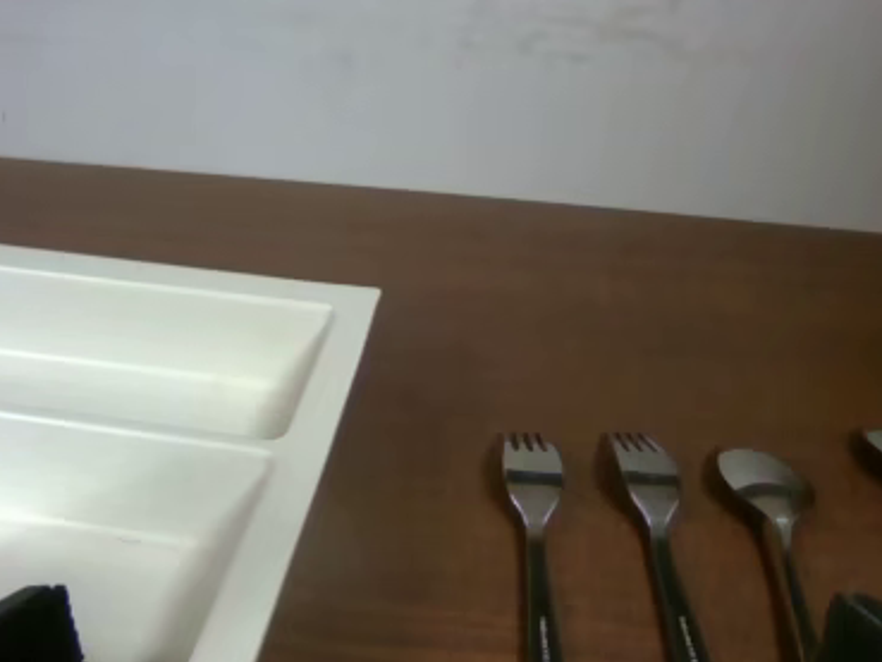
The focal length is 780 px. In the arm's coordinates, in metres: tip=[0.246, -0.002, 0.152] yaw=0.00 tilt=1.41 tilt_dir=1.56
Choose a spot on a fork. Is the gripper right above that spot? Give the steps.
Fork: at (529, 457)
Where the gripper would land: below the image
Offset right in the image ≈ 0.050 m
Offset up in the image ≈ 0.207 m
Image right, in the arm's axes = (cos(yaw), sin(yaw)) = (cos(0.00), sin(0.00)) = (1.000, 0.000)
Image up, in the arm's axes = (-sin(yaw), cos(yaw)) = (0.000, 1.000)
Move = offset right * image right + offset up * image up = 0.050 * (1.000, 0.000) + 0.207 * (0.000, 1.000) = (0.050, 0.207) m
Target = tip + move = (0.246, -0.002) + (0.050, 0.207) = (0.296, 0.205) m
Distance to move = sqrt(0.050^2 + 0.207^2) = 0.213 m
Lined up (within 0.02 m)? 0.213 >= 0.02, so no
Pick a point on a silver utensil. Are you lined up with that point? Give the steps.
Silver utensil: at (651, 476)
Where the gripper would land: below the image
Offset right in the image ≈ 0.105 m
Offset up in the image ≈ 0.200 m
Image right, in the arm's axes = (cos(yaw), sin(yaw)) = (cos(0.00), sin(0.00)) = (1.000, 0.000)
Image up, in the arm's axes = (-sin(yaw), cos(yaw)) = (0.000, 1.000)
Move = offset right * image right + offset up * image up = 0.105 * (1.000, 0.000) + 0.200 * (0.000, 1.000) = (0.105, 0.200) m
Target = tip + move = (0.246, -0.002) + (0.105, 0.200) = (0.351, 0.198) m
Distance to move = sqrt(0.105^2 + 0.200^2) = 0.226 m
Lined up (within 0.02 m)? 0.226 >= 0.02, so no
